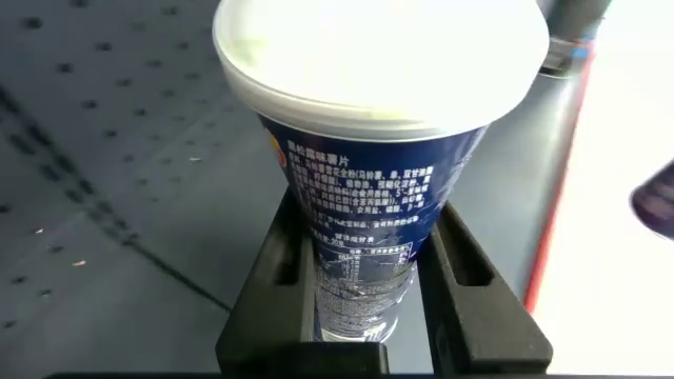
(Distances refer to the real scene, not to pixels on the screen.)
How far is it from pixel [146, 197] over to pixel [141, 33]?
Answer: About 12.6 centimeters.
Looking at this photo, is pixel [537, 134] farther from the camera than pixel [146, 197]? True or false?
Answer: True
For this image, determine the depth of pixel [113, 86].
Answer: Depth: 23.2 centimeters.
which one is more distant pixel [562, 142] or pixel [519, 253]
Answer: Pixel [562, 142] is further away.
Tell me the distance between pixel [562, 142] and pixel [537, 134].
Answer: My estimate is 2.5 centimeters.
